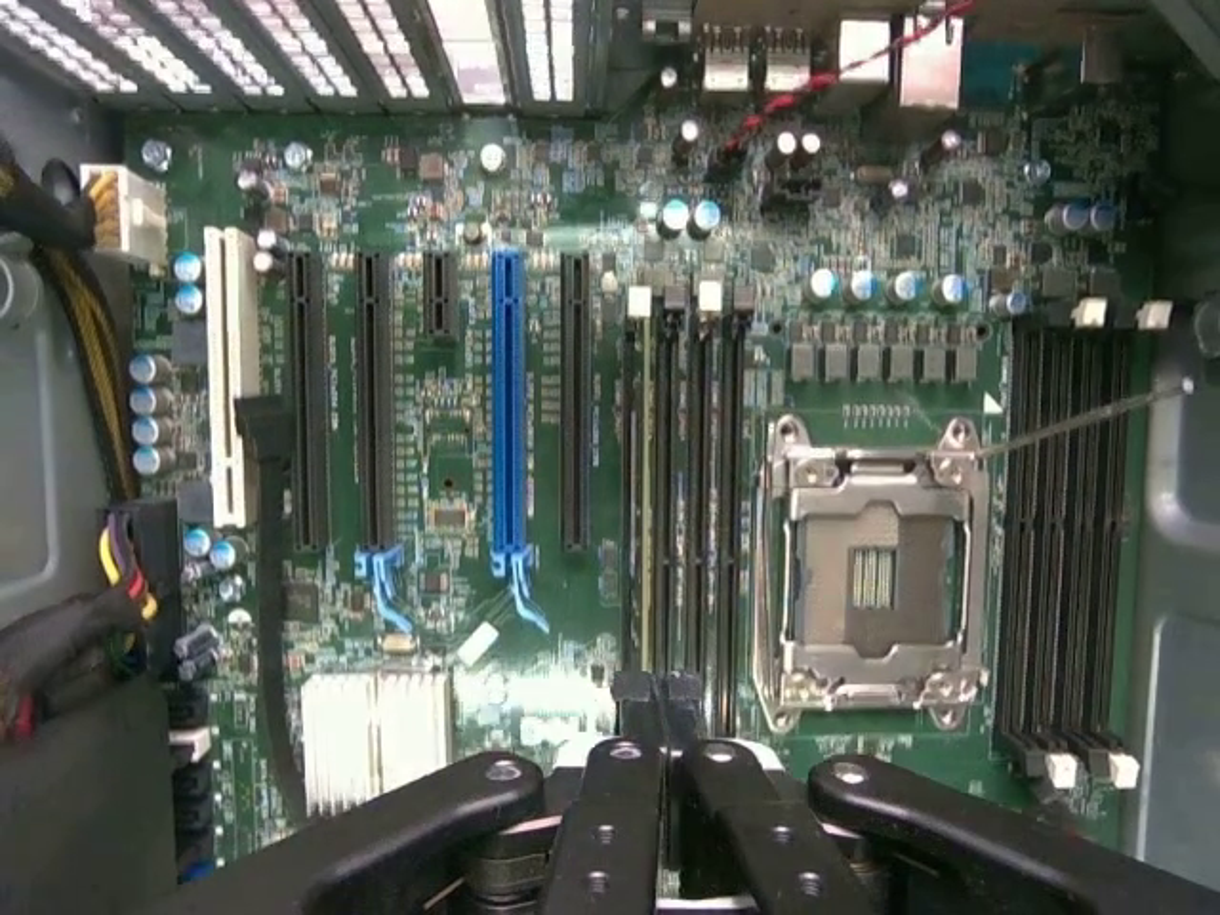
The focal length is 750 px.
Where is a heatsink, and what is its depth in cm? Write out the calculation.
Pixel: (378, 725)
Edge pixels: (304, 744), (451, 738)
Span in pixels = sqrt((451 - 304)^2 + (744 - 738)^2) = 147 px
True span ≈ 4.5 cm
Depth = focal length * true span / span in pixels = 750 * 4.5 / 147 = 23.0 cm
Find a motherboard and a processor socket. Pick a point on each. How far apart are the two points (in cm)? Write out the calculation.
Motherboard: at (641, 389), depth ≈ 23.5 cm
Processor socket: at (870, 534), depth ≈ 24.0 cm
Difference in the image plane ≈ 8.7 cm
Depth difference = 24.0 - 23.5 = 0.5 cm
Straight-line distance = sqrt(difference in the image plane^2 + depth difference^2) = sqrt(8.7^2 + 0.5^2) = 8.7 cm
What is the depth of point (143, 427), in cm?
22.3
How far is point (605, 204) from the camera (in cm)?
23.2
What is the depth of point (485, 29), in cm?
17.9
